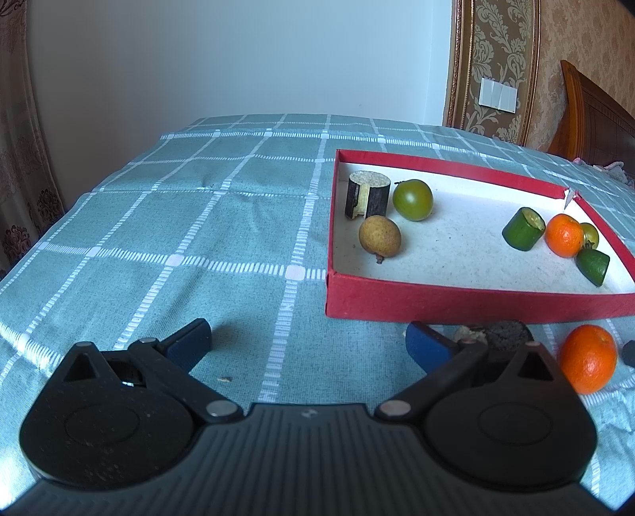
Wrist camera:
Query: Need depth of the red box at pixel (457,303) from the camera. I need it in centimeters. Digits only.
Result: 13.8
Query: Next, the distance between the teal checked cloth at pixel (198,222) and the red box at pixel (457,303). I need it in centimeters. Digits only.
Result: 20.4
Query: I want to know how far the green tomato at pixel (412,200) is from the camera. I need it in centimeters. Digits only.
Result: 22.0
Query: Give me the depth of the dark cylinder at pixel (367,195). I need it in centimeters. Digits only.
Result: 21.4
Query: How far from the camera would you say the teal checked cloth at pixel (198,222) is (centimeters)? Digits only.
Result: 23.7
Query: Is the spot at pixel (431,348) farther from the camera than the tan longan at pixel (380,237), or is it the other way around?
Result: tan longan at pixel (380,237)
